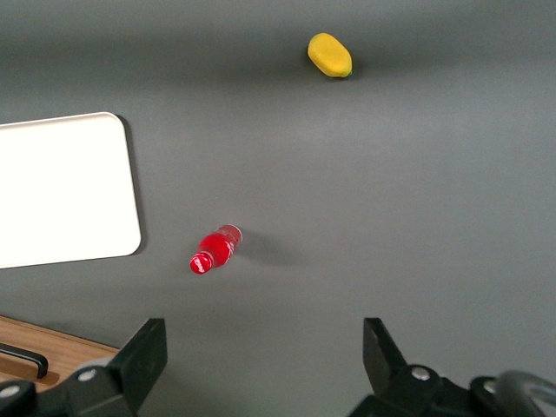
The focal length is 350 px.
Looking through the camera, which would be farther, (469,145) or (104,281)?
(104,281)

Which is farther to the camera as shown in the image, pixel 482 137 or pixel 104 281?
pixel 104 281

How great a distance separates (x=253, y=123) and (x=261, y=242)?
21.1 centimetres

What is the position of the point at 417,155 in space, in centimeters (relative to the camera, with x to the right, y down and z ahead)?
(23.0, -8.6, 59.1)

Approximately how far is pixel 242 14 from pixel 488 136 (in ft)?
1.507

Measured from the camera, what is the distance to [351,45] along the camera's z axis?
1.885 ft

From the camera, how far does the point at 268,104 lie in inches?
23.35

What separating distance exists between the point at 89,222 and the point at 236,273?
0.285 metres

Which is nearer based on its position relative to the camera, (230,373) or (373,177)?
(373,177)

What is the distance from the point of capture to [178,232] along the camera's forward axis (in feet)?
2.066

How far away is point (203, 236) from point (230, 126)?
20.4 cm

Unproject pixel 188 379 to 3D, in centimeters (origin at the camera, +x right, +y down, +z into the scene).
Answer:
(-18.4, 33.6, 67.1)

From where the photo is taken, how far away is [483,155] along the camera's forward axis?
1.927 ft

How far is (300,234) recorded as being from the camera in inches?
24.30

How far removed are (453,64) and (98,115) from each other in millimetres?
609

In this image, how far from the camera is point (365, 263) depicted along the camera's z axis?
0.620m

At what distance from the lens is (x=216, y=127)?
1.977 ft

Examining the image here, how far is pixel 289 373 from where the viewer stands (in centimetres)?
65.6

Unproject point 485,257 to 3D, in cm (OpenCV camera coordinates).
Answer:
(35.6, 9.1, 61.2)

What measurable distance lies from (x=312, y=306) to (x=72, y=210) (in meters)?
0.472

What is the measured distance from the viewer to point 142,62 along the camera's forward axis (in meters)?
0.598
